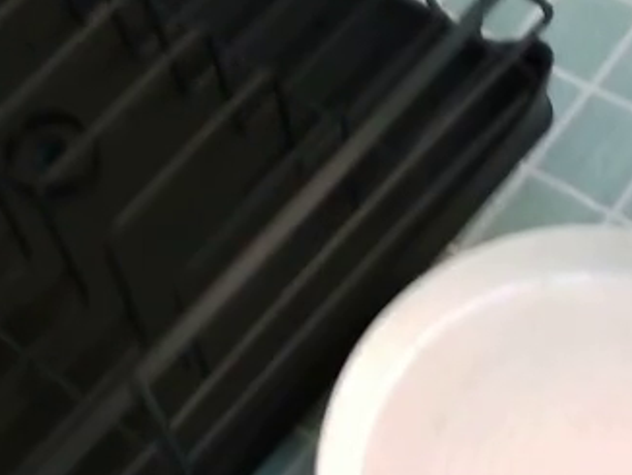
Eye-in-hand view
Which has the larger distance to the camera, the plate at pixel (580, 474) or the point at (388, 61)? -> the point at (388, 61)
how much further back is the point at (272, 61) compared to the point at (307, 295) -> 7.1cm
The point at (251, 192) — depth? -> 47.8cm
